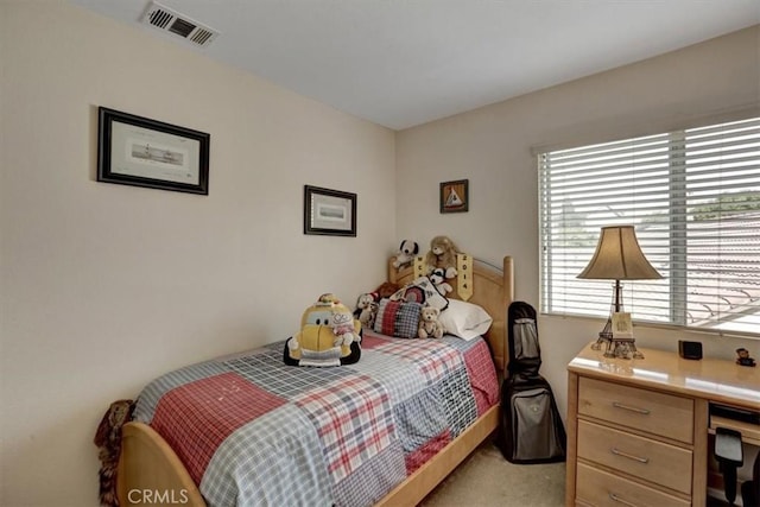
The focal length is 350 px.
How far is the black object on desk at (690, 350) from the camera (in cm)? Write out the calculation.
Endpoints: (678, 350), (702, 350)
Real span ≈ 12.5 cm
Span in pixels = 702 - 678 = 24 px
Distance = focal length · real span / span in pixels = 350 · 12.5 / 24 = 182.3 cm
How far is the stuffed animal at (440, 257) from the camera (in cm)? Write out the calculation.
Endpoints: (447, 236), (447, 277)
Real span ≈ 33.2 cm
Span in pixels = 277 - 236 = 41 px
Distance = focal length · real span / span in pixels = 350 · 33.2 / 41 = 283.4 cm
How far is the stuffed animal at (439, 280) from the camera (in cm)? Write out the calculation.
Endpoints: (427, 276), (455, 276)
Real span ≈ 21.6 cm
Span in pixels = 455 - 427 = 28 px
Distance = focal length · real span / span in pixels = 350 · 21.6 / 28 = 270.0 cm
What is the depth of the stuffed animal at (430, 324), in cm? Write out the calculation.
Endpoints: (430, 306), (430, 337)
Real span ≈ 20.7 cm
Span in pixels = 337 - 306 = 31 px
Distance = focal length · real span / span in pixels = 350 · 20.7 / 31 = 233.7 cm
